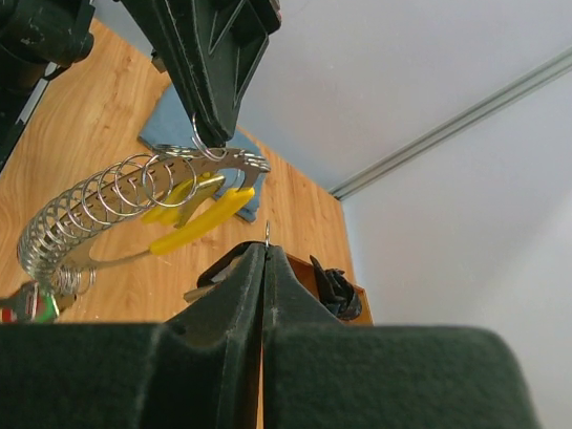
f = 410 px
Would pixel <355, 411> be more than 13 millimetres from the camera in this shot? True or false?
True.
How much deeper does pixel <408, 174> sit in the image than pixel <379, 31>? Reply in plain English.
226 millimetres more distance.
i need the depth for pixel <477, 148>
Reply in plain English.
Looks like 908 millimetres.
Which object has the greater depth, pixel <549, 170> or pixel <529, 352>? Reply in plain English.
Pixel <549, 170> lies farther out.
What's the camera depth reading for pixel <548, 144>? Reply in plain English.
Maybe 804 millimetres.
